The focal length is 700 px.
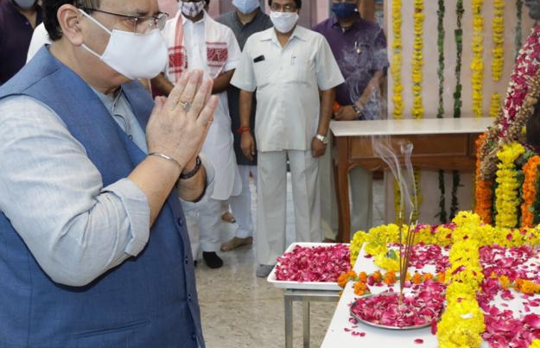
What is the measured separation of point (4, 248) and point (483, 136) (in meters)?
2.95

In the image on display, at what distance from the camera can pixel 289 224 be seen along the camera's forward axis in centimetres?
591

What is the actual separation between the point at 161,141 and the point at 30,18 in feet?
10.4

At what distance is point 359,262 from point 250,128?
115 inches

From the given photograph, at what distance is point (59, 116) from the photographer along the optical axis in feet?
4.38

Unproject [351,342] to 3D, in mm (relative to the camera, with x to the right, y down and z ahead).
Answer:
(196, 406, 1685)

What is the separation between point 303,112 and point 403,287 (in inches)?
109

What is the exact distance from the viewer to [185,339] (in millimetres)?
1534

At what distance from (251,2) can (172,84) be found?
2.86 feet

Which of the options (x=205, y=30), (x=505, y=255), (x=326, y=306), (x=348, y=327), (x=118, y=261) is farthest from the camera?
(x=205, y=30)

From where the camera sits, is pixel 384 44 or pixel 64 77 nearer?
pixel 64 77

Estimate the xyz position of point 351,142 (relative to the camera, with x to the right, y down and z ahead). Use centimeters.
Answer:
(53, -21, 455)

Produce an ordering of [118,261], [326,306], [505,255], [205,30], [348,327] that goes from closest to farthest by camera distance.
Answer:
[118,261] → [348,327] → [505,255] → [326,306] → [205,30]

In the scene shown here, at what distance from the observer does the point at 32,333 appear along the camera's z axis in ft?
4.49

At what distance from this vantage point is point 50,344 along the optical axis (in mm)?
1366

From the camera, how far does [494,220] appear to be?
353cm

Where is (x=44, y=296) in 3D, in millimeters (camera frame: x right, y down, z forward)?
(-422, 231, 1360)

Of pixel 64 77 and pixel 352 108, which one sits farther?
pixel 352 108

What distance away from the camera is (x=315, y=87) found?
467cm

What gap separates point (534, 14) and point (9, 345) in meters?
2.84

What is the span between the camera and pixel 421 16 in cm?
504

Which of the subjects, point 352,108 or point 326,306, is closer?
point 326,306

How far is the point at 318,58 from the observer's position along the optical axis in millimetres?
4657
